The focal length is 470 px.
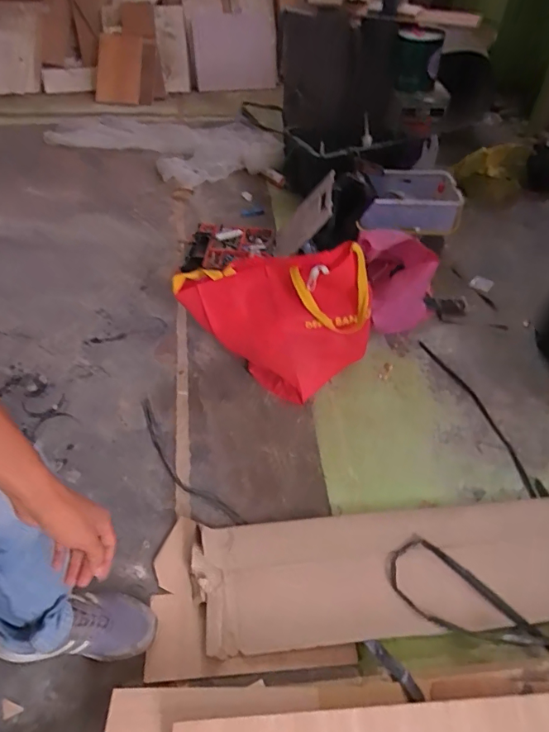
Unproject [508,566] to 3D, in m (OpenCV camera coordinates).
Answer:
(0.486, 0.415, 0.968)

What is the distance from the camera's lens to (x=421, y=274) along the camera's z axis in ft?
4.43

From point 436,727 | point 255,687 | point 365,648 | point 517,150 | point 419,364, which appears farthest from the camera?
point 517,150

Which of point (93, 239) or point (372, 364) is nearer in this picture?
point (372, 364)

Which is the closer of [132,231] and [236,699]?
[236,699]

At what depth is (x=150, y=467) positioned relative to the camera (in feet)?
3.69

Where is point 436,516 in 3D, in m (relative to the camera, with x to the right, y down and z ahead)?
(0.362, 0.338, 1.048)

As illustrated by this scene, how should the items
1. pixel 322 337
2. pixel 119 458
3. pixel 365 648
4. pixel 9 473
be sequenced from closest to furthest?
pixel 9 473 < pixel 365 648 < pixel 119 458 < pixel 322 337

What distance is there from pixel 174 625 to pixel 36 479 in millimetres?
535

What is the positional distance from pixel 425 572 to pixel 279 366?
1.921ft

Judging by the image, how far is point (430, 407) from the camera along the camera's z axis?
1302 mm

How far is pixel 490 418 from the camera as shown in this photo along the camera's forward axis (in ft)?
4.14

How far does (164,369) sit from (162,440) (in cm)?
23.8

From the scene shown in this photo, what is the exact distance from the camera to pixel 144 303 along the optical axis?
1530 mm

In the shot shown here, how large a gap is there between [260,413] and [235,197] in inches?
49.52

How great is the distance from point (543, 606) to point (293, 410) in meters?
0.68

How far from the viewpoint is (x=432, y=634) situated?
876 mm

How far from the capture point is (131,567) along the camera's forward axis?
0.96 m

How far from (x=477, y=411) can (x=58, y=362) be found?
120.4 cm

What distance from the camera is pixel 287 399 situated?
50.32 inches

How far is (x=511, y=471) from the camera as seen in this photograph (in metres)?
1.14

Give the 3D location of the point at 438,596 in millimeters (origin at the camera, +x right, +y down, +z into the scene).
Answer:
(323, 454, 922)

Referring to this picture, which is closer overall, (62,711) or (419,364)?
(62,711)
